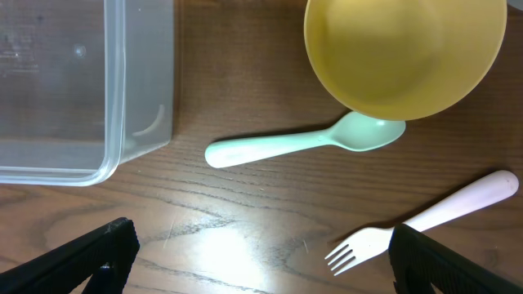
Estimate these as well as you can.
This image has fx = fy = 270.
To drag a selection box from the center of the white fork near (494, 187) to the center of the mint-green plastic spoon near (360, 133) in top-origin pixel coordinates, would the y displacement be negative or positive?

negative

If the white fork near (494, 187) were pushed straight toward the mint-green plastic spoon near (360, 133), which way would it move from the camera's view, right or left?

left

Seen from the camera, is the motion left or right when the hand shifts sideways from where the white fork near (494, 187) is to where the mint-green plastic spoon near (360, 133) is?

left

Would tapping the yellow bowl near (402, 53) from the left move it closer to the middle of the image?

no

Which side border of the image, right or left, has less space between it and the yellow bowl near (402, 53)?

right

